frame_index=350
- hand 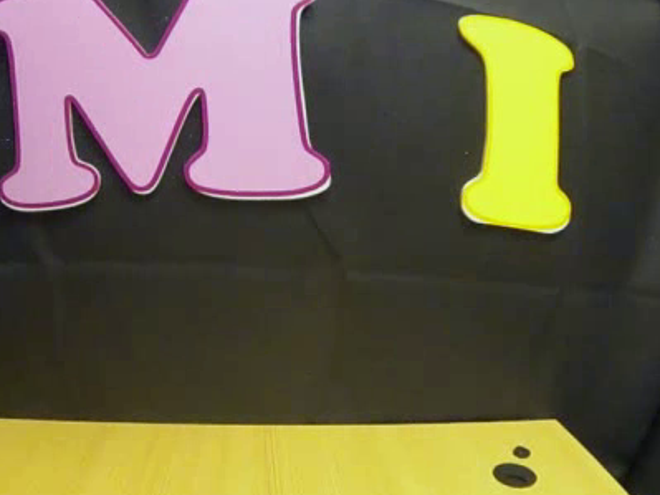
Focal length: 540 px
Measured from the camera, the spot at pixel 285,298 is 68.8 cm away.
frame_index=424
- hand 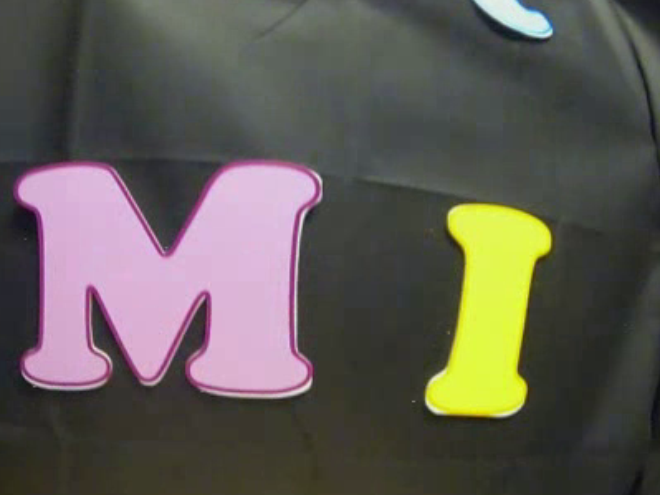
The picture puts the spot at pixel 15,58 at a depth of 67.0 cm.
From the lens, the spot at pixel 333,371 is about 72.5 cm away.
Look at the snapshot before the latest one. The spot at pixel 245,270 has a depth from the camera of 66.6 cm.
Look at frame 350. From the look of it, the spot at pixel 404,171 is 68.8 cm from the camera.
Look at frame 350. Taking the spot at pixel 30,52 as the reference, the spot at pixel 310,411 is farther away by 19.3 cm.
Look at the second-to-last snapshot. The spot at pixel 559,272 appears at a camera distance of 77.9 cm.
